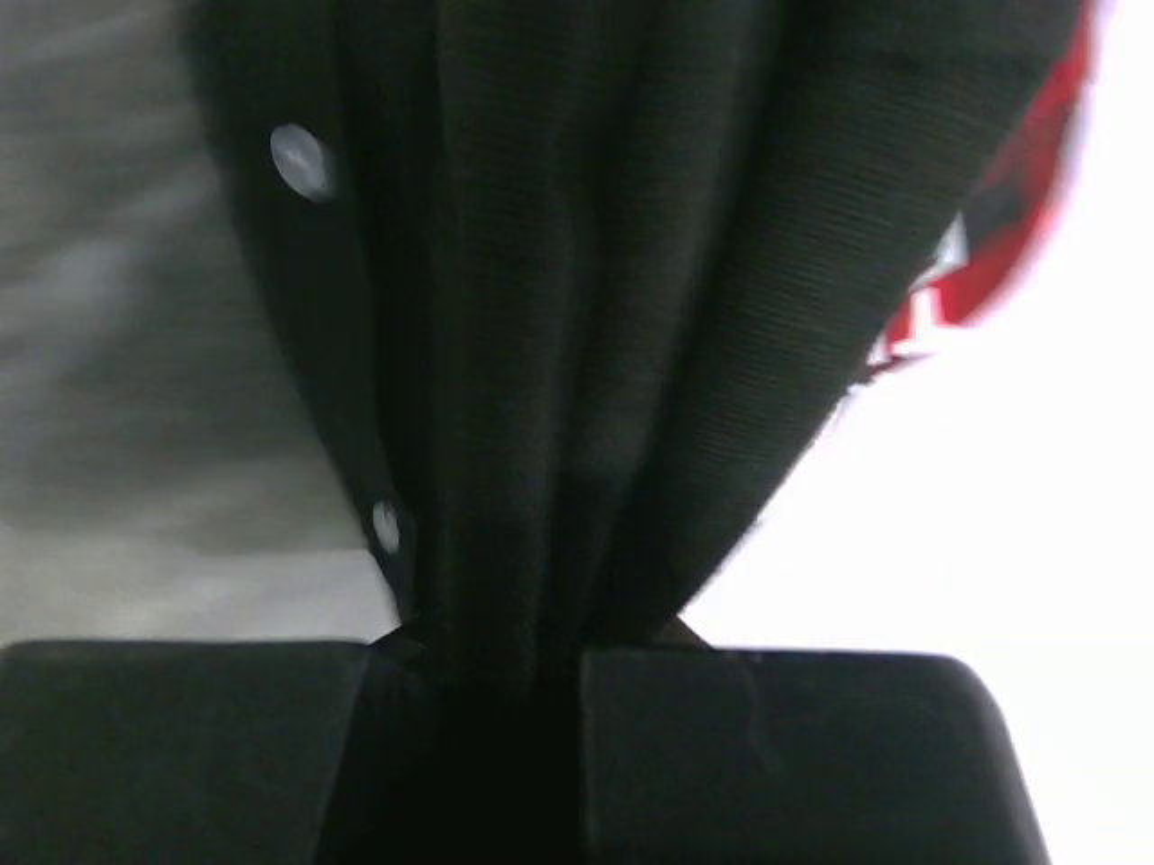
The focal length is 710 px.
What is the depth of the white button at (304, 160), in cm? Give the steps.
True size ≈ 1.1 cm
Opposite edges: (279, 174), (324, 151)
Size in the image = sqrt((324 - 279)^2 + (174 - 151)^2) = 51 px
Depth = focal length * true size / size in the image = 710 * 1.1 / 51 = 15.3 cm
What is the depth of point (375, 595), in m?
0.25
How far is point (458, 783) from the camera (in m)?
0.06
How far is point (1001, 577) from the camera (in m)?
0.46
